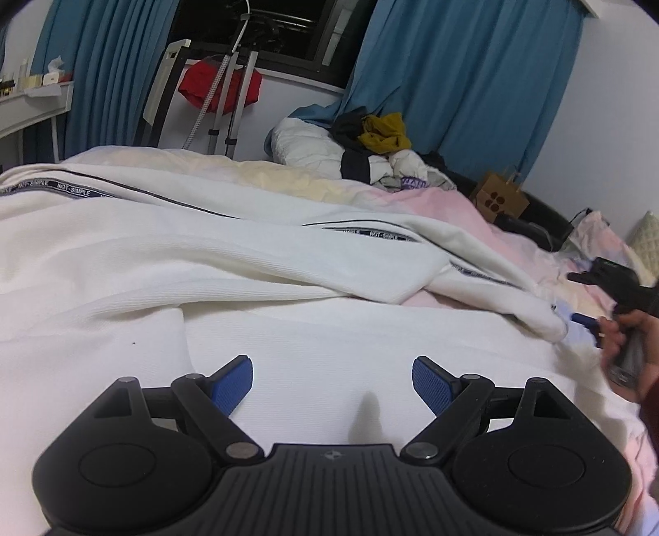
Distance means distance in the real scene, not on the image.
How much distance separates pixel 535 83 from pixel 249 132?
196.0cm

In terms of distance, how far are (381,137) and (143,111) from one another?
1.187 m

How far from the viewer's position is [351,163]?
1169 mm

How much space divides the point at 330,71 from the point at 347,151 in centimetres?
71.7

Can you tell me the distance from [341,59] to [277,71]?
415 mm

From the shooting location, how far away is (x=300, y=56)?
1418 millimetres

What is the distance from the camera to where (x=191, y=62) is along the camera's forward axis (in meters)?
1.163

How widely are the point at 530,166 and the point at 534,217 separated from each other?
0.583 meters

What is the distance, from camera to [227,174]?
18.36 inches

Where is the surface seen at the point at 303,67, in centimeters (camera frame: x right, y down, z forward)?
(-15.8, -122.8, 140.0)

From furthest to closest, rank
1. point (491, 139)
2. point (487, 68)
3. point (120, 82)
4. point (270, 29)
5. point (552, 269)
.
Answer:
point (491, 139)
point (487, 68)
point (120, 82)
point (270, 29)
point (552, 269)

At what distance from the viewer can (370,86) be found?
1359 millimetres

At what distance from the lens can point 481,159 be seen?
1799 millimetres

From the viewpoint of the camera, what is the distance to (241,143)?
151.2cm

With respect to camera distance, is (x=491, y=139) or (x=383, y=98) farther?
(x=491, y=139)

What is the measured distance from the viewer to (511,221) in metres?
1.191

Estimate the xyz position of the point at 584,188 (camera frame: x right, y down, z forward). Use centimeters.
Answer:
(162.4, -63.6, 140.9)

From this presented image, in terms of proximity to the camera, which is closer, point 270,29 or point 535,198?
point 270,29

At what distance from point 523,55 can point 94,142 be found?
8.974 ft

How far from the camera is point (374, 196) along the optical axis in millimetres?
588

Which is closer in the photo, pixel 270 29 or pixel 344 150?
pixel 270 29

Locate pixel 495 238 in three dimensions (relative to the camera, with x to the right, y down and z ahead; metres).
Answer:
(0.354, -0.106, 0.598)

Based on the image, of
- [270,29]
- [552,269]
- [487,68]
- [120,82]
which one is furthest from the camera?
[487,68]
